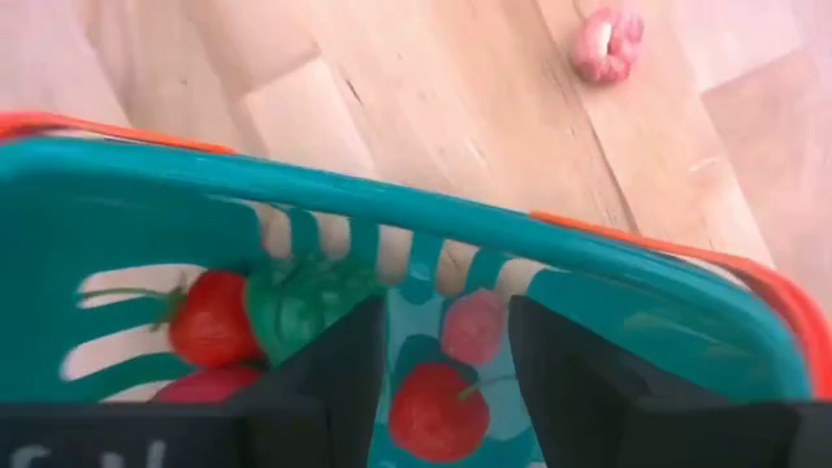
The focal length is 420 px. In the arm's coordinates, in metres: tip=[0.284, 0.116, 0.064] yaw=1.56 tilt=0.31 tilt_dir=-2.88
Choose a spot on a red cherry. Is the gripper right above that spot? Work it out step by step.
Red cherry: at (437, 423)
Where the gripper would land: (452, 268)
Error right in the picture ≈ -0.005 m
Error up in the picture ≈ -0.058 m
Picture right, in the arm's axes = (cos(yaw), sin(yaw)) = (cos(1.56), sin(1.56)) = (0.011, 1.000)
Picture up, in the arm's axes = (-sin(yaw), cos(yaw)) = (-1.000, 0.011)
Move = error right × picture right + error up × picture up = -0.005 × (0.011, 1.000) + (-0.058) × (-1.000, 0.011) = (0.058, -0.006) m
New position = tip + move = (0.284, 0.116) + (0.058, -0.006) = (0.342, 0.110) m
Length of the move = √(0.058² + (-0.006)²) = 0.058 m
Lined up (within 0.02 m)? 0.058 ≥ 0.02, so no
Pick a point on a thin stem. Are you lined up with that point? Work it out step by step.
Thin stem: at (486, 382)
Where the gripper would land: (452, 268)
Error right in the picture ≈ 0.016 m
Error up in the picture ≈ -0.050 m
Picture right, in the arm's axes = (cos(yaw), sin(yaw)) = (cos(1.56), sin(1.56)) = (0.011, 1.000)
Picture up, in the arm's axes = (-sin(yaw), cos(yaw)) = (-1.000, 0.011)
Move = error right × picture right + error up × picture up = 0.016 × (0.011, 1.000) + (-0.050) × (-1.000, 0.011) = (0.050, 0.015) m
New position = tip + move = (0.284, 0.116) + (0.050, 0.015) = (0.334, 0.131) m
Length of the move = √(0.050² + 0.015²) = 0.052 m
Lined up (within 0.02 m)? 0.052 ≥ 0.02, so no
